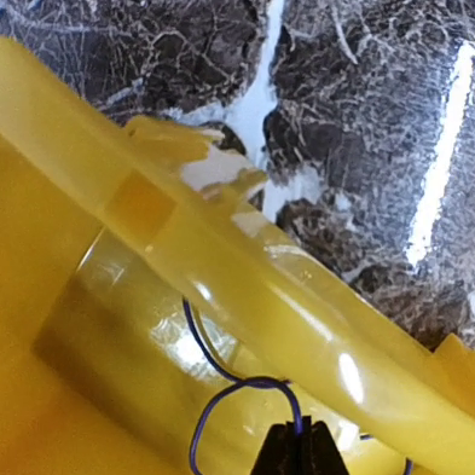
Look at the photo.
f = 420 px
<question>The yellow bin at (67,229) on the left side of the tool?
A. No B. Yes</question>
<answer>B</answer>
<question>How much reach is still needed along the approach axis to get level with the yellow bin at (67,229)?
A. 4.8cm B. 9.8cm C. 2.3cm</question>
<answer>C</answer>
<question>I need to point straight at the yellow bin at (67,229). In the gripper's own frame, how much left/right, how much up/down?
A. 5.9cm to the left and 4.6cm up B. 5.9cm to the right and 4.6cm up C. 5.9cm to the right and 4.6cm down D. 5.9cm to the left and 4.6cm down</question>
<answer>A</answer>
